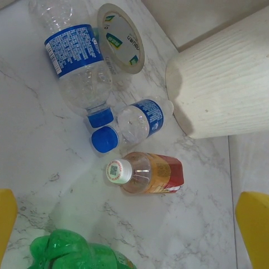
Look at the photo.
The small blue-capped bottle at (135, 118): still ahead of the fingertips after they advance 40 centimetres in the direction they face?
Nope.
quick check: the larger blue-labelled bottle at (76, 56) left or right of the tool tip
left
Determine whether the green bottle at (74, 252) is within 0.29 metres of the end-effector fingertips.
Yep.
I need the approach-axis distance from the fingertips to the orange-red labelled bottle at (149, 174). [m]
Close to 0.152 metres.
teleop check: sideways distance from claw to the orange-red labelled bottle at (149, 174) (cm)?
My estimate is 3.0 centimetres right.
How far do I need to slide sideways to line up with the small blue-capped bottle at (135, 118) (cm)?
Maybe 1.2 centimetres right.
